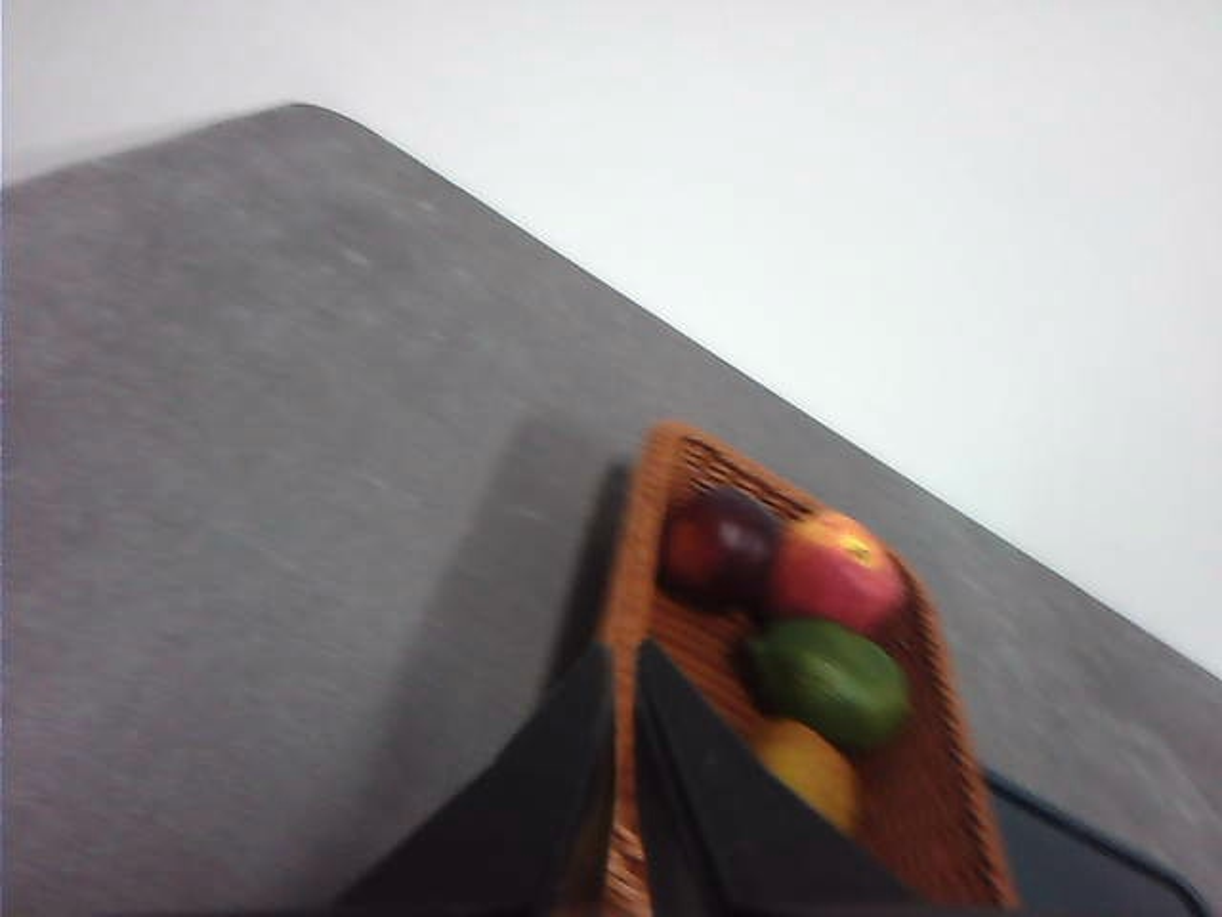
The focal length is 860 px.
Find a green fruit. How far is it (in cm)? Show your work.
Pixel: (829, 679)
Opposite edges: (751, 639), (904, 718)
Size in the image = sqrt((904 - 751)^2 + (718 - 639)^2) = 172 px
Real size ≈ 7.9 cm
Depth = focal length * real size / size in the image = 860 * 7.9 / 172 = 39.5 cm
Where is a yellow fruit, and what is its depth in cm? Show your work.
Pixel: (791, 749)
Opposite edges: (762, 726), (859, 807)
Size in the image = sqrt((859 - 762)^2 + (807 - 726)^2) = 126 px
Real size ≈ 4.9 cm
Depth = focal length * real size / size in the image = 860 * 4.9 / 126 = 33.4 cm
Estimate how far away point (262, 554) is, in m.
0.342
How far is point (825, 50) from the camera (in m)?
0.658
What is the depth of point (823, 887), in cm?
6.9
